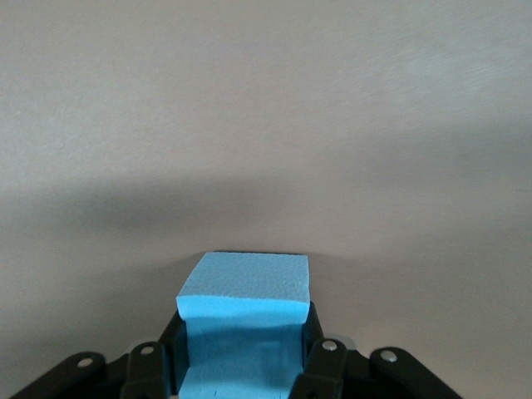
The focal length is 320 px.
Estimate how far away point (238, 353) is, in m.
0.139
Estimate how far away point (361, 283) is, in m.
0.193
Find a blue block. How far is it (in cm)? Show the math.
Pixel: (243, 302)
Edges: (187, 325), (301, 325)
Size in the image = 301 - 187 = 114 px
Real size ≈ 4.9 cm
Depth = focal length × real size / size in the image = 320 × 4.9 / 114 = 13.8 cm
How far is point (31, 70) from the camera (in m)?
0.178
